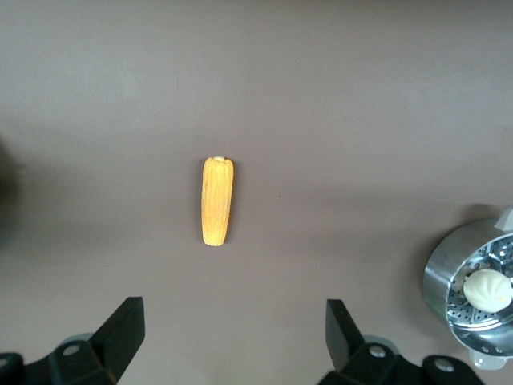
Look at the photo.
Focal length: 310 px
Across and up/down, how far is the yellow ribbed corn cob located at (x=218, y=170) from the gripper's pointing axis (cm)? Left: 5.1 centimeters; up: 5.7 centimeters
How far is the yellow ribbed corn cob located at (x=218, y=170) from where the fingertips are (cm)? Around 35.9 centimeters
